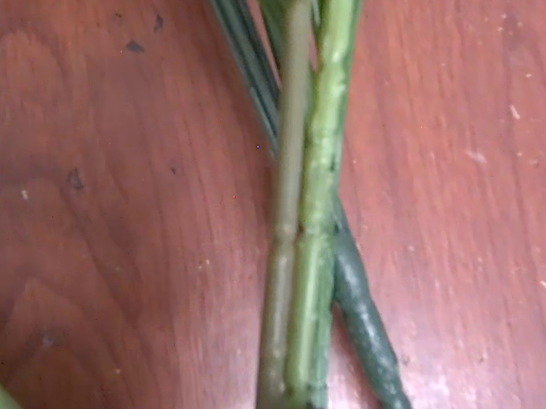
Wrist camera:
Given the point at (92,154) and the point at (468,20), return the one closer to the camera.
point at (92,154)
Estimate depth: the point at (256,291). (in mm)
139
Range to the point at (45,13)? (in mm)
119
